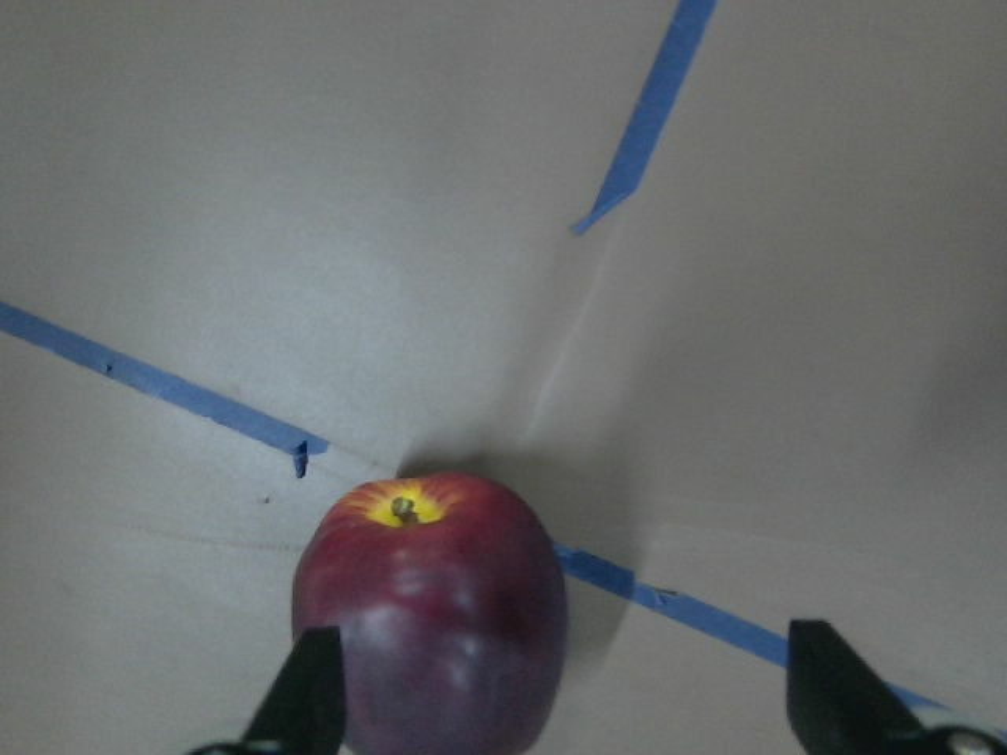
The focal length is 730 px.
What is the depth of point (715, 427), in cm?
22.7
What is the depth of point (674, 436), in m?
0.229
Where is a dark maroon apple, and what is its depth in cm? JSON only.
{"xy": [435, 573], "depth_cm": 18.5}
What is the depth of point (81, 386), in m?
0.254
